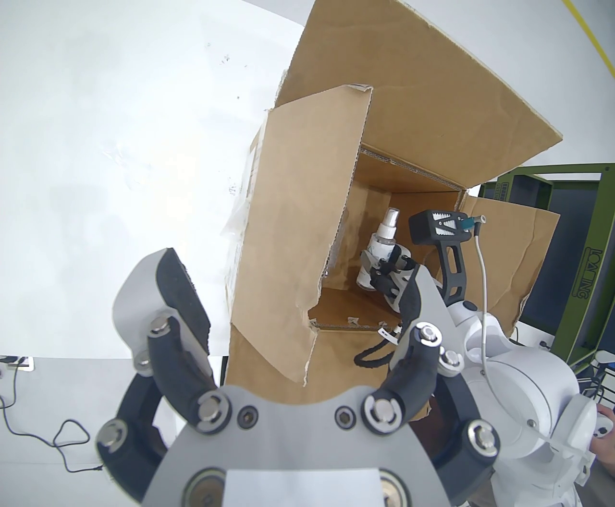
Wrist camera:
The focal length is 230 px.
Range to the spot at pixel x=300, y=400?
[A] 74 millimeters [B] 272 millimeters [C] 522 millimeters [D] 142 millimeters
[B] 272 millimeters
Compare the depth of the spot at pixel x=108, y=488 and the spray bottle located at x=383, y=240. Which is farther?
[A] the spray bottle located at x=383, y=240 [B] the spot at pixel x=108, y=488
[B] the spot at pixel x=108, y=488
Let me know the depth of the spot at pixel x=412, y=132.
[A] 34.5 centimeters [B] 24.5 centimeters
[B] 24.5 centimeters
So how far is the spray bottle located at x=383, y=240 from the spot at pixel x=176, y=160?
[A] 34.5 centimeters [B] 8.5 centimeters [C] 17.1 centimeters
[A] 34.5 centimeters
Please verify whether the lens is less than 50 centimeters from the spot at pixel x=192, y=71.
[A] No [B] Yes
[B] Yes
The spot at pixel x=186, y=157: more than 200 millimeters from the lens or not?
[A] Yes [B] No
[A] Yes
